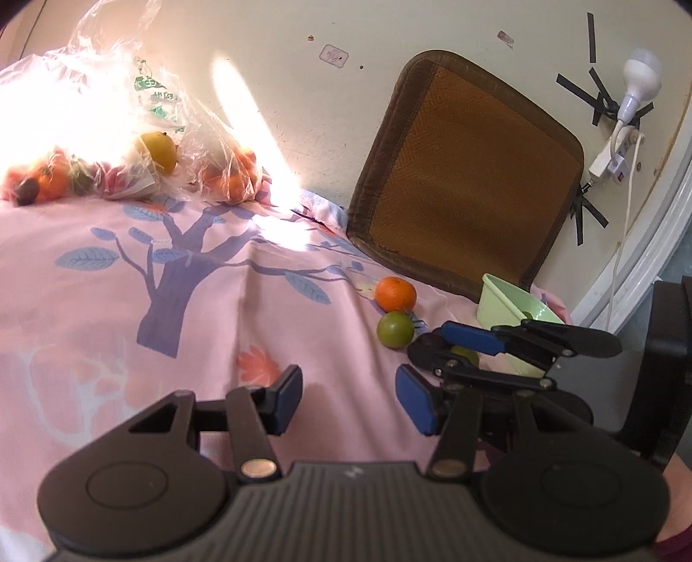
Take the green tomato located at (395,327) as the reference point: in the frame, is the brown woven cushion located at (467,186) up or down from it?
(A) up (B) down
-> (A) up
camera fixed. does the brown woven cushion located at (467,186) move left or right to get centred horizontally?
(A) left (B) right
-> (A) left
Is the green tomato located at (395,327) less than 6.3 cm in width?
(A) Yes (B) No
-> (A) Yes
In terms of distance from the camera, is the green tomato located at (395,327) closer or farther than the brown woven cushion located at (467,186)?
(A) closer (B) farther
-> (A) closer
